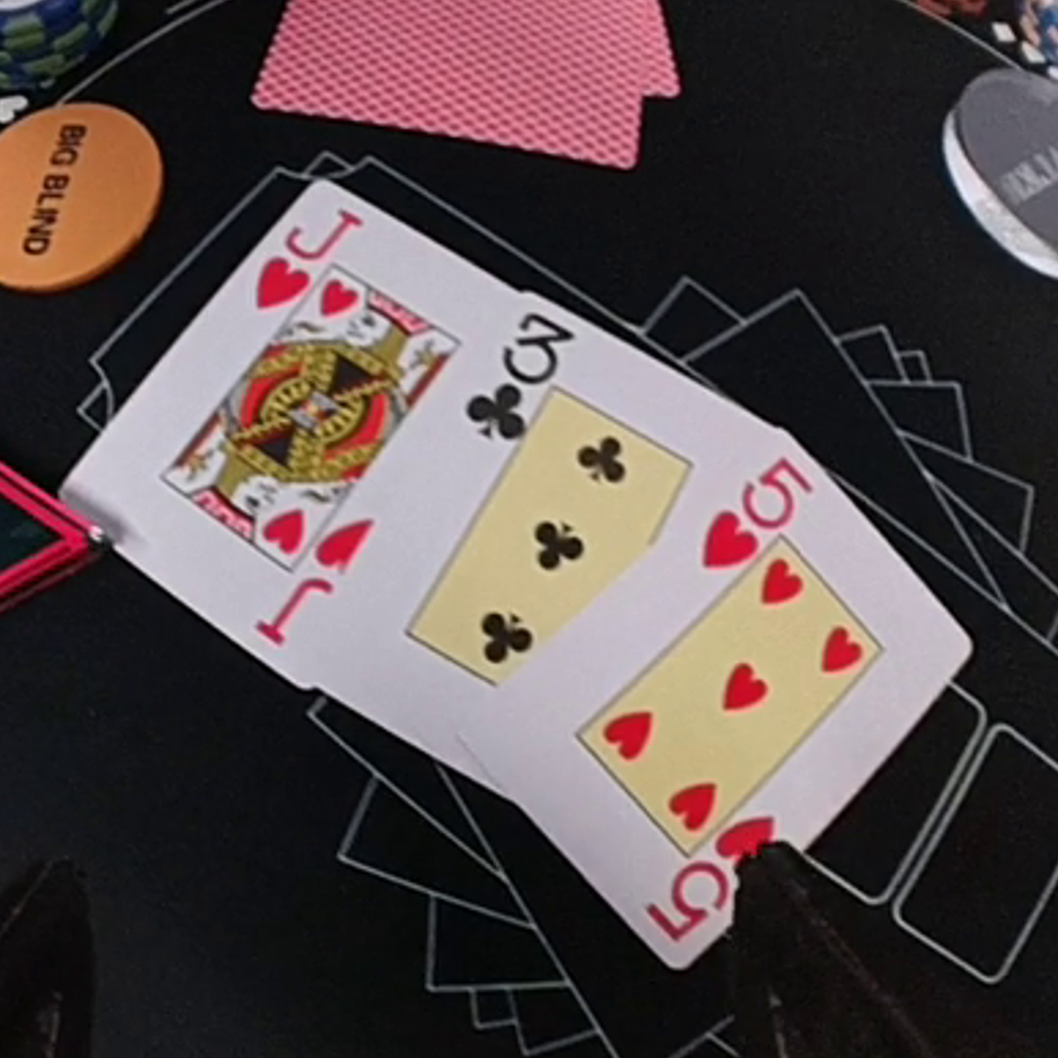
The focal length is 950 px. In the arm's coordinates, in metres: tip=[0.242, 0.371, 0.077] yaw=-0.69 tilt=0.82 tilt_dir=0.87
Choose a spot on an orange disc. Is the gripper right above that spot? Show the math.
Orange disc: pixel (58, 198)
Spot straight below the gripper: (409, 861)
Error right in the image: about -0.075 m
Error up in the image: about 0.133 m
Image right, in the arm's axes = (cos(yaw), sin(yaw)) = (cos(-0.69), sin(-0.69)) = (0.771, -0.637)
Image up, in the arm's axes = (-sin(yaw), cos(yaw)) = (0.637, 0.771)
Move = error right * image right + error up * image up = -0.075 * (0.771, -0.637) + 0.133 * (0.637, 0.771) = (0.027, 0.150) m
Goal = tip + move = (0.242, 0.371) + (0.027, 0.150) = (0.269, 0.521) m
Length of the move = sqrt(0.027^2 + 0.150^2) = 0.152 m
Lined up (within 0.02 m)? 0.152 >= 0.02, so no
